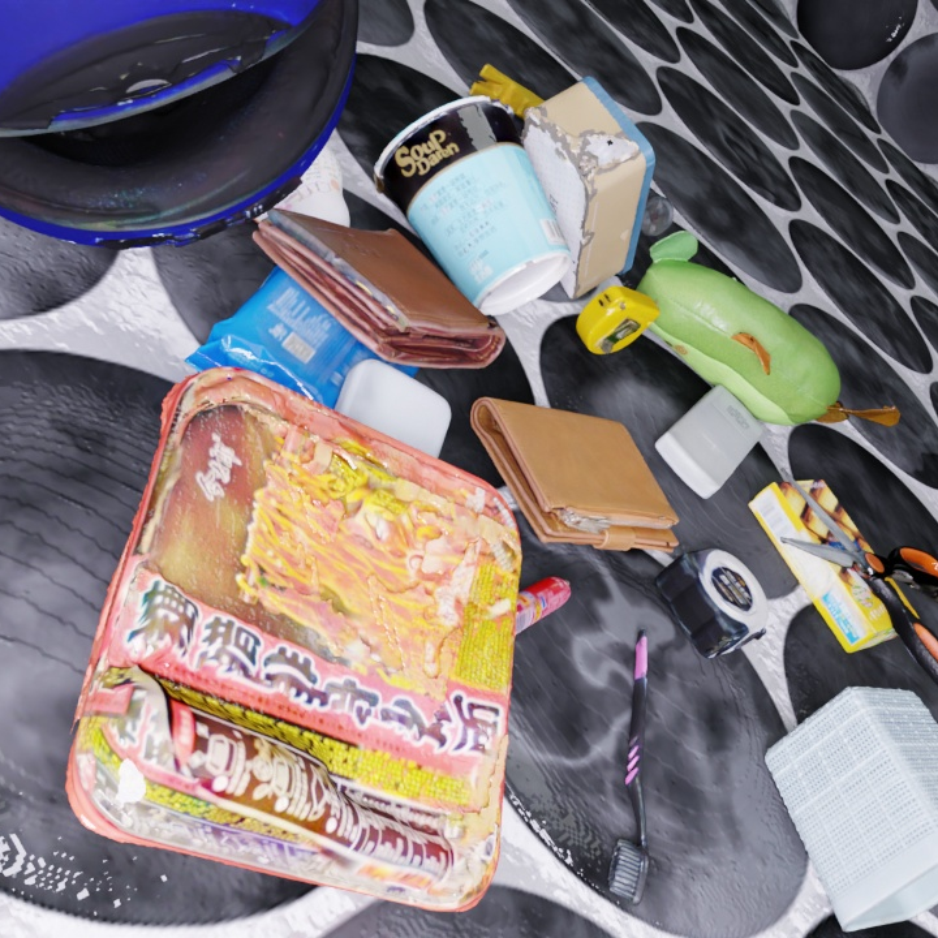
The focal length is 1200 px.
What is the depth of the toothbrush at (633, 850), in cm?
63.0
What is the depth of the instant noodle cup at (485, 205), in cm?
82.6
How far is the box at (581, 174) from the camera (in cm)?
89.7
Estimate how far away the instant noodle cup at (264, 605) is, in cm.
45.8
